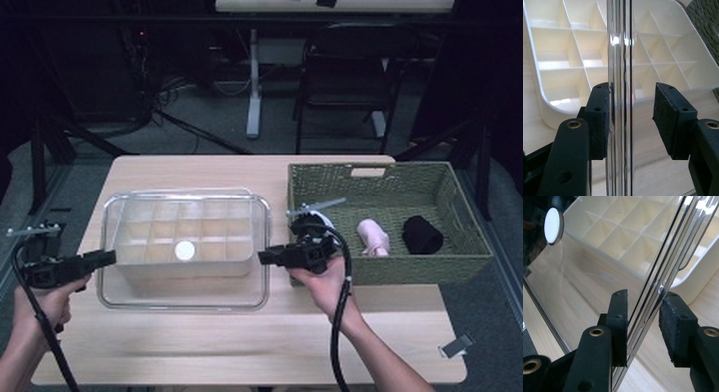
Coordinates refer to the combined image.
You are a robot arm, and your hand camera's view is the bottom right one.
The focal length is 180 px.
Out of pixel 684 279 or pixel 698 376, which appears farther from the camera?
pixel 684 279

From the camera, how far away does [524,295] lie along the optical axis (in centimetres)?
43.3

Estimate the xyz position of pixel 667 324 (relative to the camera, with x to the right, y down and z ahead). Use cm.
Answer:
(2.3, 1.5, 8.6)

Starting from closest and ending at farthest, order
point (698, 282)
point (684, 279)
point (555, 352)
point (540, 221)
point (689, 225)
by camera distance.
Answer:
point (689, 225) < point (684, 279) < point (698, 282) < point (540, 221) < point (555, 352)

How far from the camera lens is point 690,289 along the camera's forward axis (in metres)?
0.205

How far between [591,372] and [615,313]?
3.3 cm

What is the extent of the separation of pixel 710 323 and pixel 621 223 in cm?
21.8

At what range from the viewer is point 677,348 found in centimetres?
7.6

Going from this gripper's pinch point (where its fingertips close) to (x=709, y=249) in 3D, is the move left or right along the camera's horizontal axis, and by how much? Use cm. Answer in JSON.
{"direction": "right", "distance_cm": 7.8}

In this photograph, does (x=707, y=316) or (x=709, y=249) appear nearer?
(x=709, y=249)

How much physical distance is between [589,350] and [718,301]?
213 millimetres

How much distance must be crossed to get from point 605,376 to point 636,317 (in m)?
0.048

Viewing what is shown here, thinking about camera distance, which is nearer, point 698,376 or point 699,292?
point 698,376

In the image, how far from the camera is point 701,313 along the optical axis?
227 millimetres

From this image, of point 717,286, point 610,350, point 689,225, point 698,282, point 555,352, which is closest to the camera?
point 610,350

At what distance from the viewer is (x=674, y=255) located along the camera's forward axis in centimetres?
9.2

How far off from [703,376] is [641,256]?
246mm

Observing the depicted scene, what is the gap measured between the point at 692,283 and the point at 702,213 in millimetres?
117

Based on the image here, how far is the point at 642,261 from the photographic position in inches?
11.68

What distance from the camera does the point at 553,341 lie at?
323 mm

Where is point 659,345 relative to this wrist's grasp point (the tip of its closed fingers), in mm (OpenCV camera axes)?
(38, 62, 122)

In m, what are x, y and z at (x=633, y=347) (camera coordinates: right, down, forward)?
(0.007, 0.030, 0.100)

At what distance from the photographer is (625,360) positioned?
78mm

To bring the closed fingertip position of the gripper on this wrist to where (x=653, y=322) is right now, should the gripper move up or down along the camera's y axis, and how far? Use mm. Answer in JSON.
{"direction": "down", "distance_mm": 35}

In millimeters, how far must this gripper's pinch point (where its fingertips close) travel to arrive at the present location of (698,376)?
54

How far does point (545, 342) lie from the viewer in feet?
1.084

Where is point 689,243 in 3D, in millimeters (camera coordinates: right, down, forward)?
(36, -26, 92)
